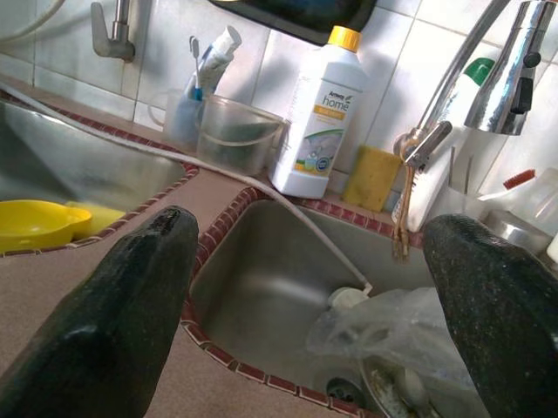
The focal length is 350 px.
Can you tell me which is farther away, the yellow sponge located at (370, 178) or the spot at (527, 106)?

The yellow sponge located at (370, 178)

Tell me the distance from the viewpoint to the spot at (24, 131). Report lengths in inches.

21.3 in

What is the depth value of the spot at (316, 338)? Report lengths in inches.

17.7 in

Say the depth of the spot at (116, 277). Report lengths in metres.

0.063 m

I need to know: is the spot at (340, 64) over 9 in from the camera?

Yep

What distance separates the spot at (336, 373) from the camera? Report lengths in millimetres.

427 mm

